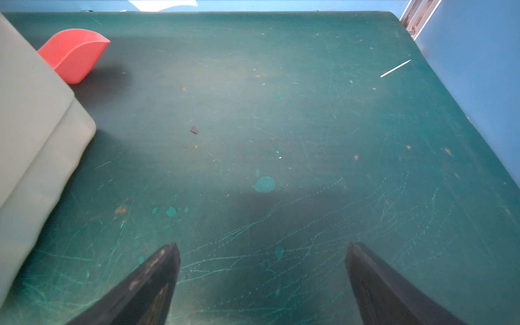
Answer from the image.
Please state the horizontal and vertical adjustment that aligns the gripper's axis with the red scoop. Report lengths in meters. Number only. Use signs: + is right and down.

[-0.226, -0.093]

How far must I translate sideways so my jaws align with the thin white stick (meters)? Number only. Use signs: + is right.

+0.200

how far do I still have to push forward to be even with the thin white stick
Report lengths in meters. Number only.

0.234

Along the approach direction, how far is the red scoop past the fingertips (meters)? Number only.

0.184

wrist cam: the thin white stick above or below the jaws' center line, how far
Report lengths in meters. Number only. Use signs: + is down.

-0.075

